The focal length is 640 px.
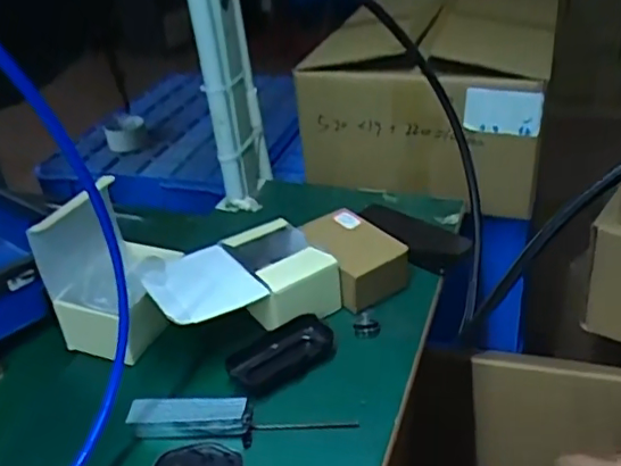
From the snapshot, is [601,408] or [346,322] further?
[601,408]

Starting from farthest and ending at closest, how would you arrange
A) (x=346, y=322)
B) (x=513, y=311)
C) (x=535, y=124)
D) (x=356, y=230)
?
1. (x=513, y=311)
2. (x=535, y=124)
3. (x=356, y=230)
4. (x=346, y=322)

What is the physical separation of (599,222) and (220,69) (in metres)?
0.662

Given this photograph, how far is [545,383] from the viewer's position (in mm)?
960

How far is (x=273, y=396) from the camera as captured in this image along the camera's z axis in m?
0.611

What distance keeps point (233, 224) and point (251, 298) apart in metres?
0.307

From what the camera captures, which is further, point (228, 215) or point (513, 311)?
point (513, 311)

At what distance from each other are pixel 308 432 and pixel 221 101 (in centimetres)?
45.7

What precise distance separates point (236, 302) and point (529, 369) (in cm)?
53.4

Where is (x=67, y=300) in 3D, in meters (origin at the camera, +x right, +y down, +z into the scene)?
(-0.250, 0.070, 0.653)

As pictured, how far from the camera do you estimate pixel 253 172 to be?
98.3 centimetres

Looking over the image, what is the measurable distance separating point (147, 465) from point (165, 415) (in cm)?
5.0

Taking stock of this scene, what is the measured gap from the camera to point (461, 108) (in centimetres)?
98.2

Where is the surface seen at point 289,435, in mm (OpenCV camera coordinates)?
(-19, 183, 573)

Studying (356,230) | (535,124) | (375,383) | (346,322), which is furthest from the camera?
(535,124)

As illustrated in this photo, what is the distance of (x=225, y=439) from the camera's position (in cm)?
57.5

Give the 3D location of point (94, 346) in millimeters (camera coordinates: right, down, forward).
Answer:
(-231, 121, 682)

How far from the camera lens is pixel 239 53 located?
0.827m

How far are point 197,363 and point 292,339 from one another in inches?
4.07

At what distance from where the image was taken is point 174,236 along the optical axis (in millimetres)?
980

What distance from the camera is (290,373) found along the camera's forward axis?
0.627 m

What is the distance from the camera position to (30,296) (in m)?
0.685

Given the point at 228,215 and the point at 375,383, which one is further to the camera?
the point at 228,215
